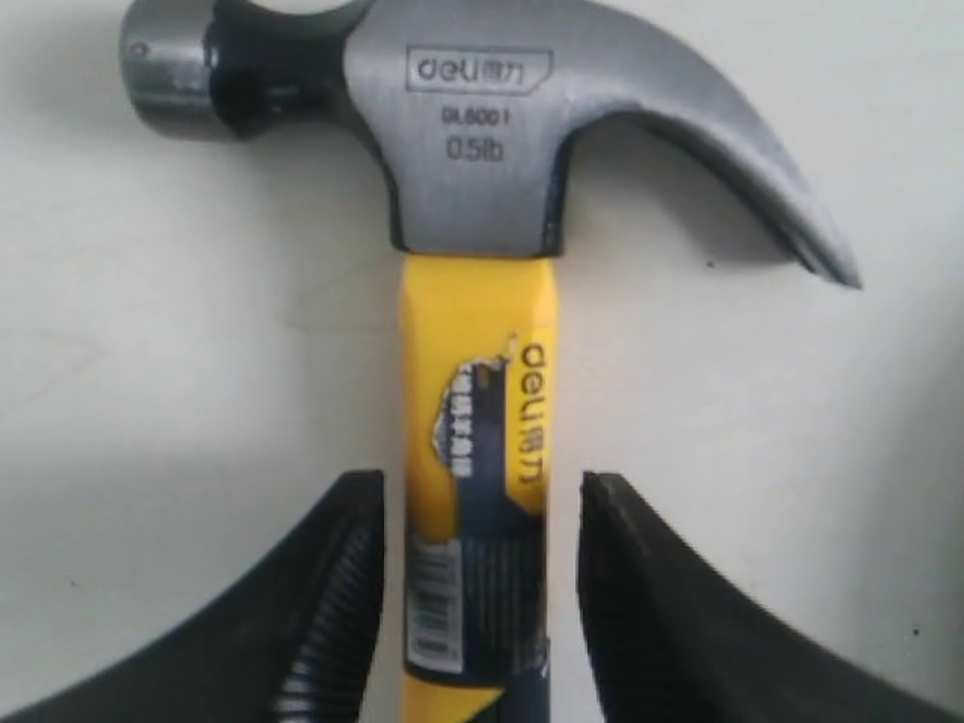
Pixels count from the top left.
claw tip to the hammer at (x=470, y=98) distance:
0.07 m
